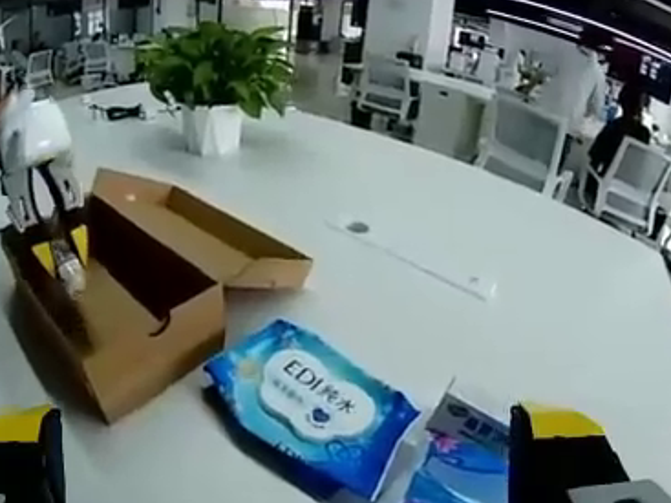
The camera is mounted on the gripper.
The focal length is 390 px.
Q: Between the spot at column 322, row 324 and the spot at column 425, row 406, what's closest to the camera?
A: the spot at column 425, row 406
Q: Report the depth value at the spot at column 172, row 284.
A: 40 centimetres
Q: which one closer to camera, the spot at column 17, row 244 or the spot at column 415, row 167?
A: the spot at column 17, row 244
Q: what is distance between the spot at column 172, row 284 and the spot at column 17, row 244
A: 22 centimetres
Q: From the camera, how far is the spot at column 75, row 390?
A: 31 centimetres
Q: Guess how far the spot at column 165, row 156 is from the lens.
A: 85 centimetres
